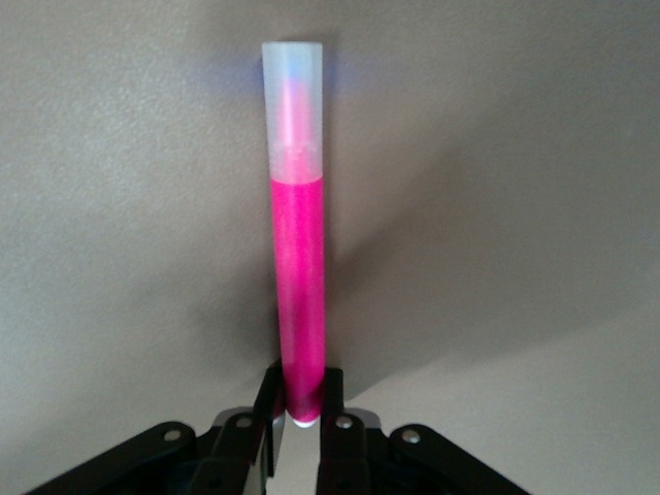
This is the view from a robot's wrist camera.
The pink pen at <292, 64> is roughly 0.5 inches across.
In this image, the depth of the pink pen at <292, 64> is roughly 3.6 inches.
